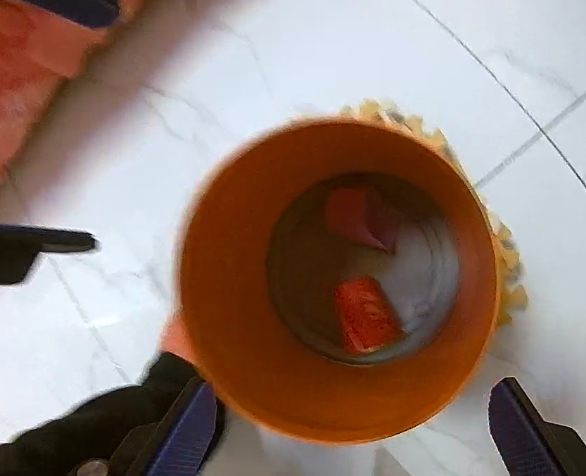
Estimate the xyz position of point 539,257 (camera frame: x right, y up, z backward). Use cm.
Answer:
(32.7, -2.2, -51.2)

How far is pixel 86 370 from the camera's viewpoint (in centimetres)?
67.9

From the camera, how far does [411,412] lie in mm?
262

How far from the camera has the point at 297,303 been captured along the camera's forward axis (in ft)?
1.57

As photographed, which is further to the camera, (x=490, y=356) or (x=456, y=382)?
(x=490, y=356)

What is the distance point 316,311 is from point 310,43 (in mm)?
388

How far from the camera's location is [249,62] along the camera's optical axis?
2.032 feet

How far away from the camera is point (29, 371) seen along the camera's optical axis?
723 millimetres

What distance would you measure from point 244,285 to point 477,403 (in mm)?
365

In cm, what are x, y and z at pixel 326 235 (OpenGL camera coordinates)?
(3.6, 0.2, -47.6)

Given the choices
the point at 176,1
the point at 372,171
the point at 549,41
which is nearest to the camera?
the point at 372,171

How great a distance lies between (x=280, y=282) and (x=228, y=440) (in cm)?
29.7

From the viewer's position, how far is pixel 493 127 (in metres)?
0.53

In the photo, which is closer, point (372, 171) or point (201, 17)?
point (372, 171)

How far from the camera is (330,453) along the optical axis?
56.8 centimetres

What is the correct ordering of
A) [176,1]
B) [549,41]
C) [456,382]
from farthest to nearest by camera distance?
[176,1] > [549,41] > [456,382]

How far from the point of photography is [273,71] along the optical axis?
61.0 centimetres

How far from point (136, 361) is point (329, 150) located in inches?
19.20

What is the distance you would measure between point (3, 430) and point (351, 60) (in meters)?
1.02

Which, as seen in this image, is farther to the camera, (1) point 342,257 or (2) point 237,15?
(2) point 237,15

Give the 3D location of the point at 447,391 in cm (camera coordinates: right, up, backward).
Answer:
(9.3, -9.3, -24.0)

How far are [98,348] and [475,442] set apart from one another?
2.014 feet

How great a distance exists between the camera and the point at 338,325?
1.515ft
